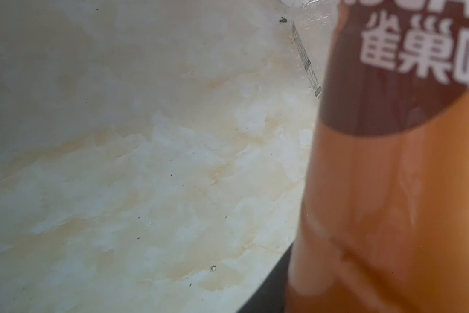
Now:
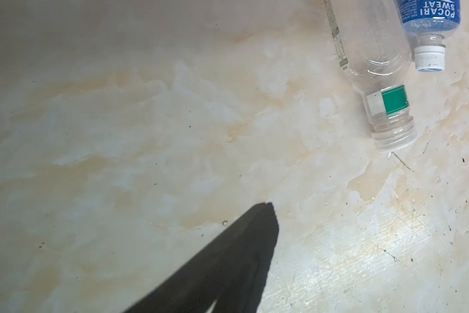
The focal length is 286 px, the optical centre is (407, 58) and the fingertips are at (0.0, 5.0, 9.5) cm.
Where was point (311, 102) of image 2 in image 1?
[291, 135]
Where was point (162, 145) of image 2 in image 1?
[144, 197]
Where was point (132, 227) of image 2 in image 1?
[115, 288]
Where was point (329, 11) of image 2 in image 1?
[300, 47]
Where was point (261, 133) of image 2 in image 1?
[244, 171]
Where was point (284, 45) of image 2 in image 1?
[259, 84]
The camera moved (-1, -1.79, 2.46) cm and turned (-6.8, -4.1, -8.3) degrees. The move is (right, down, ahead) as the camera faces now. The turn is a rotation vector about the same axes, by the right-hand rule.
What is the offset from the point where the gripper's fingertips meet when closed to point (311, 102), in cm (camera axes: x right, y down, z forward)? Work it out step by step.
Match in image 1: (291, 135)
Lens distortion: small, but non-square pixels can throw off triangulation
Depth by eye ≈ 26.5 cm
Right of the camera ≈ -8.9 cm
Down from the camera ≈ 3.8 cm
Offset = (right, down, depth) - fingertips = (-8.9, 3.8, 26.5) - (0.0, 5.0, 9.5) = (-8.9, -1.2, 17.0) cm
If I closed now, would that point be between the fingertips? no
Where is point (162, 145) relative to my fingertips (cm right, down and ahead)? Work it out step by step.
Match in image 1: (144, 197)
Lens distortion: small, but non-square pixels can throw off triangulation
Depth by eye ≈ 21.1 cm
Right of the camera ≈ -18.1 cm
Down from the camera ≈ 6.0 cm
Offset = (right, down, depth) - fingertips = (-18.1, 6.0, 21.1) - (0.0, 5.0, 9.5) = (-18.1, 1.0, 11.6) cm
If I closed now, would that point be between the fingertips? no
